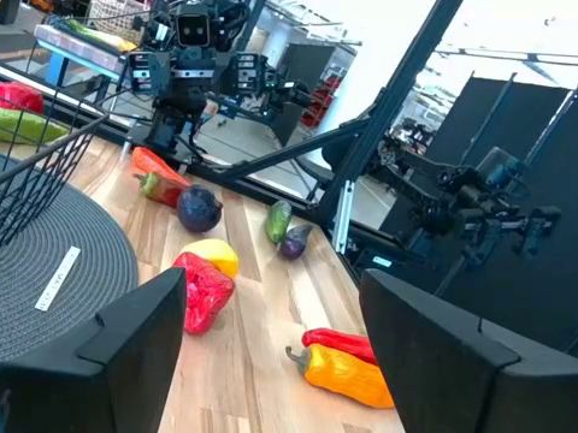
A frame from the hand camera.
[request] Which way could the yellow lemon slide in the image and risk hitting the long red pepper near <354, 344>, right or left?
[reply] Right.
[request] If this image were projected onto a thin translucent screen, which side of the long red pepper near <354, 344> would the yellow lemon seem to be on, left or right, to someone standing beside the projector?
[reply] Left.
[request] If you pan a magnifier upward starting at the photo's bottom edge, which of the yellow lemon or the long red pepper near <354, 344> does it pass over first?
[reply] The long red pepper.
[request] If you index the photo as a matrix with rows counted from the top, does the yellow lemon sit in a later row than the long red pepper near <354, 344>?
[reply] No.
